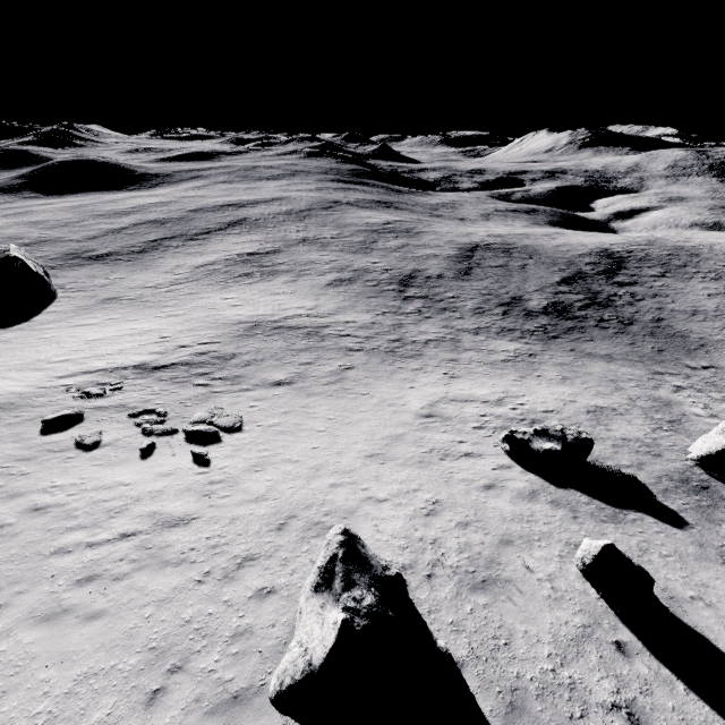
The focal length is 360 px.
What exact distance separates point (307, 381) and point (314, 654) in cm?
1533

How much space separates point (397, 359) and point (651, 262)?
45876mm

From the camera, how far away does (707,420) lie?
69.9ft

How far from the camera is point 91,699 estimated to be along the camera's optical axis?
6.12 meters

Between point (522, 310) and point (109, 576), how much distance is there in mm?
36410

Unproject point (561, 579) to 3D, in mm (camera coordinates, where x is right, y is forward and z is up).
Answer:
(5116, 9328, -5582)

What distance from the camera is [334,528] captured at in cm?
681

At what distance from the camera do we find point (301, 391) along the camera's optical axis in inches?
752

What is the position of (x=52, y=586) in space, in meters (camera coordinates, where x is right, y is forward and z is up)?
(-6.76, 7.91, -4.88)

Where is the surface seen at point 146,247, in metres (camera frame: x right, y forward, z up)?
(-33.93, 57.00, 18.08)

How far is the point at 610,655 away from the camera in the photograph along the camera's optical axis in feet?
24.9

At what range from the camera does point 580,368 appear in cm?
2686

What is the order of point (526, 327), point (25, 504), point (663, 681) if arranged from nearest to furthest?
point (663, 681)
point (25, 504)
point (526, 327)

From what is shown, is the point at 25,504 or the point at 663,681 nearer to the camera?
the point at 663,681

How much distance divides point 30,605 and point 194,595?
3.23 metres

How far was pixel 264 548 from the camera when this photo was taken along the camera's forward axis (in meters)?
9.24

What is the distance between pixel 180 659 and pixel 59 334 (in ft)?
93.5

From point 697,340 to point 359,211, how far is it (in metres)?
62.8

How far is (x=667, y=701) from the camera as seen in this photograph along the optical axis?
6.89m

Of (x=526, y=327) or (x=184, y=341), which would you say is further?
(x=526, y=327)

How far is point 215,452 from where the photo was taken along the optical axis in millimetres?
13328

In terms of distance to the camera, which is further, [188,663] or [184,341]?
[184,341]

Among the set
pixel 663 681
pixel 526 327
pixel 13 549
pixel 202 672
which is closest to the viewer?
pixel 202 672
